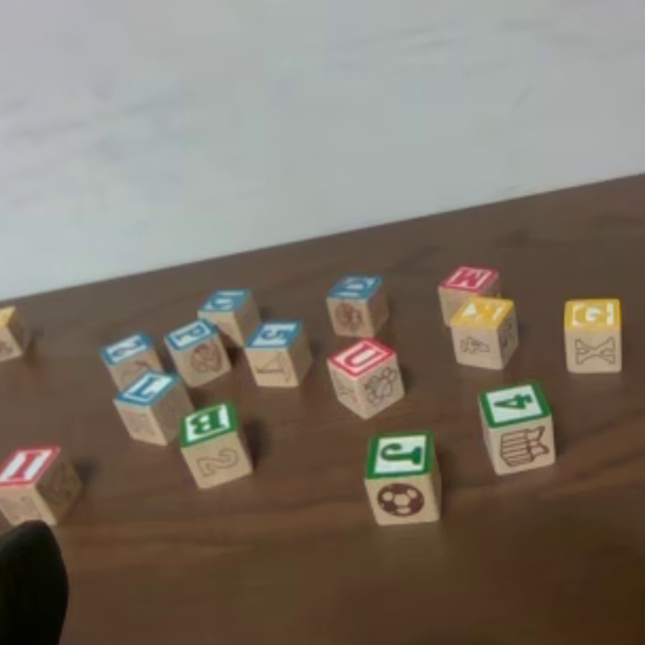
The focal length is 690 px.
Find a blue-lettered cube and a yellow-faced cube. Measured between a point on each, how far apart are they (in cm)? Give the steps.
Blue-lettered cube: pixel (153, 402), depth ≈ 39.3 cm
Yellow-faced cube: pixel (482, 323), depth ≈ 39.7 cm
Difference across the image ≈ 19.3 cm
Depth difference = 39.7 - 39.3 = 0.4 cm
Distance = sqrt(difference across the image^2 + depth difference^2) = sqrt(19.3^2 + 0.4^2) = 19.3 cm
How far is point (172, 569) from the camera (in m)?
0.325
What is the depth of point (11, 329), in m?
0.530
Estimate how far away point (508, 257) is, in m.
0.525
